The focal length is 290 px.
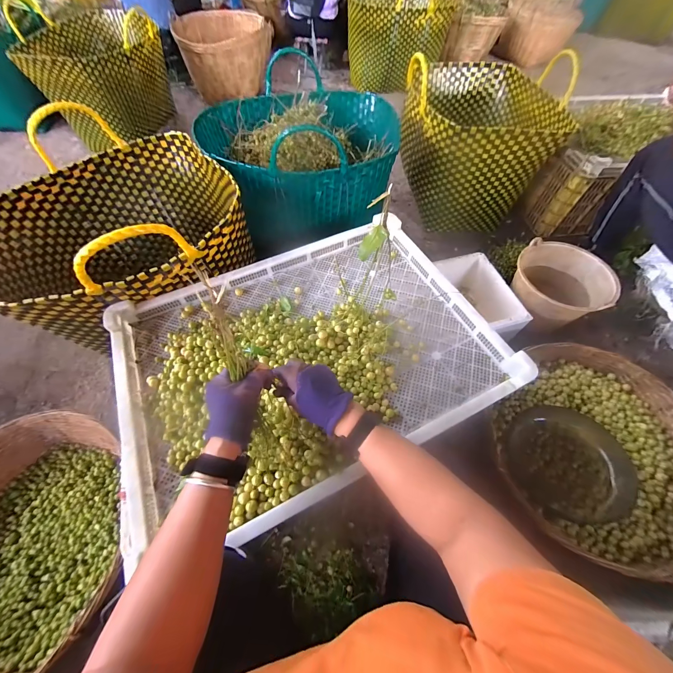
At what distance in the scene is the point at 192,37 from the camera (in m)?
1.849

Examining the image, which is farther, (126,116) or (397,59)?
(397,59)

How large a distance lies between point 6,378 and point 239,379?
1.169m

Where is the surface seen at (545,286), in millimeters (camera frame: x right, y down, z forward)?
(868, -210, 1186)

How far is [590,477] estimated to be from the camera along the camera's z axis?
65.1 centimetres

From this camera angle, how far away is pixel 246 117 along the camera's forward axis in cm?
110.4

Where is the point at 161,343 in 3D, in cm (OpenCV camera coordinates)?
(-42.1, 1.8, 68.5)

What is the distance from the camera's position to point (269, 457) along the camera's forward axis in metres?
0.533

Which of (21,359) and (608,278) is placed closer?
(608,278)

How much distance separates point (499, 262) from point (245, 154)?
1.081 meters

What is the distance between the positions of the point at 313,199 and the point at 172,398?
2.288 ft

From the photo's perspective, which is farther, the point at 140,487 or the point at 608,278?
the point at 608,278

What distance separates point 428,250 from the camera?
1.305m

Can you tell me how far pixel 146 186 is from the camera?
102.9 cm

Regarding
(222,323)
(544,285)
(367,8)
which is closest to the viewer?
(222,323)

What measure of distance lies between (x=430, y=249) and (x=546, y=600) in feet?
4.198

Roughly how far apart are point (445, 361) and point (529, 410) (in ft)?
0.963

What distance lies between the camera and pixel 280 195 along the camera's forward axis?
2.941ft

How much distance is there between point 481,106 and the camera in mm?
1369

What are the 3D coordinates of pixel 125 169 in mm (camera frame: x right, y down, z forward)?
(-717, -569, 971)

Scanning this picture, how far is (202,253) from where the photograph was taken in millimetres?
714

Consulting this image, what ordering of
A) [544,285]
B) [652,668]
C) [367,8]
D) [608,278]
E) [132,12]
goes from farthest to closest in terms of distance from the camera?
[367,8]
[132,12]
[544,285]
[608,278]
[652,668]

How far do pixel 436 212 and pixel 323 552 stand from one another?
51.37 inches
